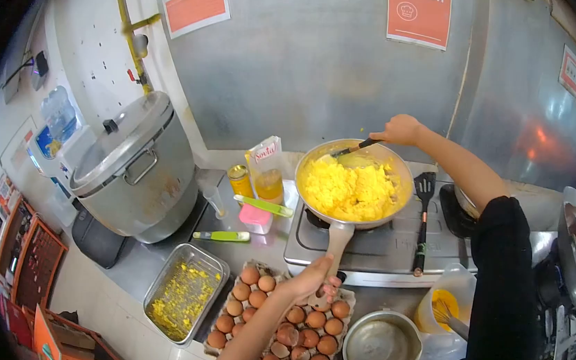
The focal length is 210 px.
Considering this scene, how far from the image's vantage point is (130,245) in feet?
2.222

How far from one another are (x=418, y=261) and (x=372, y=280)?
127 millimetres

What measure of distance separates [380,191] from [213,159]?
2.943 feet

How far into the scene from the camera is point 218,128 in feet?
3.115

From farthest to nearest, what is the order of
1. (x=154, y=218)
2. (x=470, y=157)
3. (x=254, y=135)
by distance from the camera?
(x=254, y=135) → (x=154, y=218) → (x=470, y=157)

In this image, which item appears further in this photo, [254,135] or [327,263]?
[254,135]

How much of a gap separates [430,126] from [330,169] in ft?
1.543

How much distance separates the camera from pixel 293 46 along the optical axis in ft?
2.074

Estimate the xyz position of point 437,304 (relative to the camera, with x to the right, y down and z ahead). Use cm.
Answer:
(37.5, 31.2, 36.8)

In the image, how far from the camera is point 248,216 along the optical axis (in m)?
0.651

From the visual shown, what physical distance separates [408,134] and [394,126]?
4.1cm

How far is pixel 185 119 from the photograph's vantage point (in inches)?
37.22

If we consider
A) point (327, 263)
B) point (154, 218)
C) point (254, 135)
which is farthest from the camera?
point (254, 135)

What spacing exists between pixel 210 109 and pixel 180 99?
173 millimetres

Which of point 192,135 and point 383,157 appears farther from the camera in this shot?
point 192,135

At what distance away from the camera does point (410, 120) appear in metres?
0.377

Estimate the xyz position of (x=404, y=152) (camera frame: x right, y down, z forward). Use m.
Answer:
(0.533, -0.137, 0.872)

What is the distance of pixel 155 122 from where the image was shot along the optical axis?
0.490m

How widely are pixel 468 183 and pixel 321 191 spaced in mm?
369

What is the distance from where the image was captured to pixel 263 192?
741 millimetres

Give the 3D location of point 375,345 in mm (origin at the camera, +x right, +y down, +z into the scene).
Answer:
(217, 425, 388)

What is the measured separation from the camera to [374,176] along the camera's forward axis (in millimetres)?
565

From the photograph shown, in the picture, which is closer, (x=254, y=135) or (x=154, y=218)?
(x=154, y=218)
